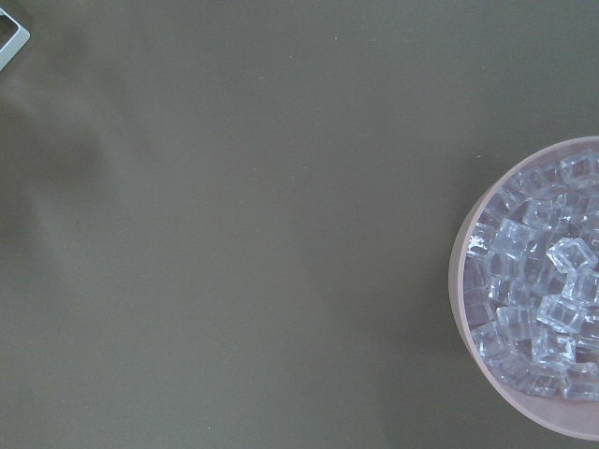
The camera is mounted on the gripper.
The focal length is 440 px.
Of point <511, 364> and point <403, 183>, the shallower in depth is point <511, 364>.
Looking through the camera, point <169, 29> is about 374 millimetres away.
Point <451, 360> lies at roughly 371 millimetres from the camera.
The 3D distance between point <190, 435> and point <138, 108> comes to 280 millimetres.
